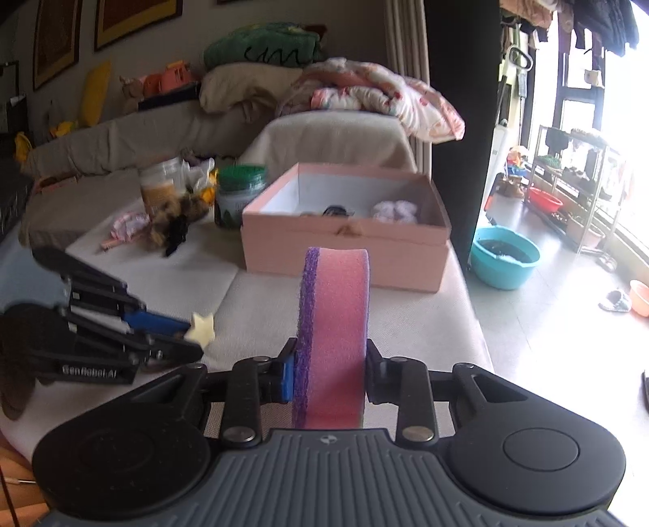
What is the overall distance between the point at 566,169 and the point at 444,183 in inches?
60.26

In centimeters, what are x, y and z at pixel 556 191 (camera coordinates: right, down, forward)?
(194.1, -71.7, 197.3)

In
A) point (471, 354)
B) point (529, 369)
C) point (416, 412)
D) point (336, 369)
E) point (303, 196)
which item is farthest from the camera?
point (529, 369)

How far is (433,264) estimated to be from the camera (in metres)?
0.268

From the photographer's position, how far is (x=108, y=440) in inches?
1.77

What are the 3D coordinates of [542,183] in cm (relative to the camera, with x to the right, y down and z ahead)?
(196.5, -84.3, 218.3)

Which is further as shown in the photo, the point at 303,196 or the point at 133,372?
the point at 303,196

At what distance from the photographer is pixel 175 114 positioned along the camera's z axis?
41.18 inches

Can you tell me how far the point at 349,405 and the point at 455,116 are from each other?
80.1 cm

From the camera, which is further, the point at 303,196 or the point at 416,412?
the point at 303,196

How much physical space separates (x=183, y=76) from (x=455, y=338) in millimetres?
1489

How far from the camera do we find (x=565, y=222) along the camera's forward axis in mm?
1751

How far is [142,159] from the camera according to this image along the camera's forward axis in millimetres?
1151

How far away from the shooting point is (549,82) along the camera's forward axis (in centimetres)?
197.6

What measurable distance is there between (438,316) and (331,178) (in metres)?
0.271

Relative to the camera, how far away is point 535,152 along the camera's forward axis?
6.834 feet

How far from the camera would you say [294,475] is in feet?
0.147
